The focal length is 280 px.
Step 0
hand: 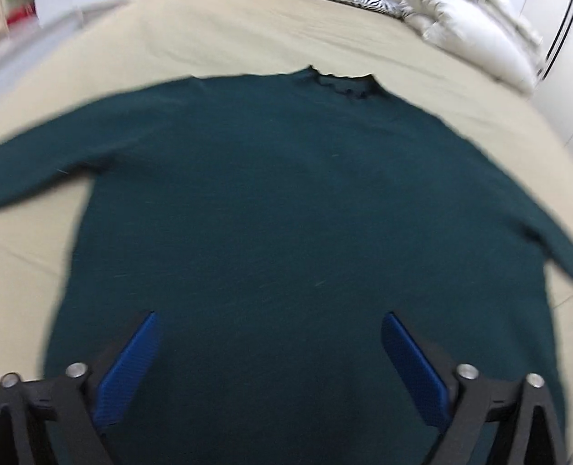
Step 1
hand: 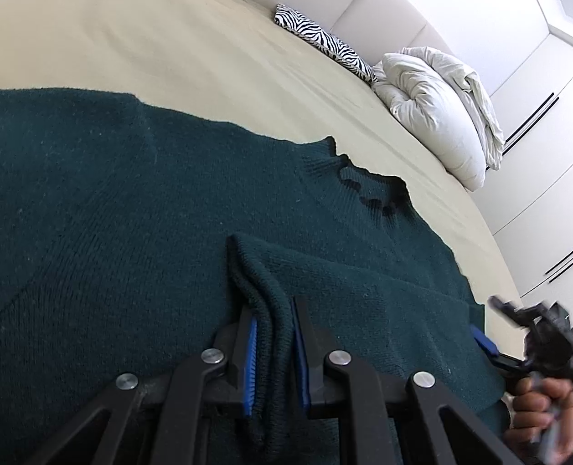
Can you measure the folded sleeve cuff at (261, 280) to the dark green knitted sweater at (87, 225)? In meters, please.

about 0.077 metres

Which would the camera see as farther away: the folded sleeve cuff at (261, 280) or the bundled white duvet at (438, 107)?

the bundled white duvet

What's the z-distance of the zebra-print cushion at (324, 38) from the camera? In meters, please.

about 1.094 metres

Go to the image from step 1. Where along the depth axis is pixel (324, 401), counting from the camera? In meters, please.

about 0.065 metres

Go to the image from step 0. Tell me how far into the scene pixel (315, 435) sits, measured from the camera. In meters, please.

about 0.128 metres

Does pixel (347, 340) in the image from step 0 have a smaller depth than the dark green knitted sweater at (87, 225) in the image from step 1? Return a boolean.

false

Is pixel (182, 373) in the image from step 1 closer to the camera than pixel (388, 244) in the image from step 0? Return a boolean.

true

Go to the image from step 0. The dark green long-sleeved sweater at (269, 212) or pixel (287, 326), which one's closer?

pixel (287, 326)

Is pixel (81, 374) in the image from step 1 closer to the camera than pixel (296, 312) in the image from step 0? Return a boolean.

true

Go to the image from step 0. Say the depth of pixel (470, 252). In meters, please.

about 0.220 metres

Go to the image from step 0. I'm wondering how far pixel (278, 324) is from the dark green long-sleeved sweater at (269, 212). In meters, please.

about 0.080 metres

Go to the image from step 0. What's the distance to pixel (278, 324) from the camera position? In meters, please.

about 0.157 metres

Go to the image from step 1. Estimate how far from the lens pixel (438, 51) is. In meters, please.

about 0.984 metres

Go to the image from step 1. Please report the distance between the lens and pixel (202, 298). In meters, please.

about 0.109 metres

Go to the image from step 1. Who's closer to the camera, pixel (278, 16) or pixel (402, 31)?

pixel (278, 16)

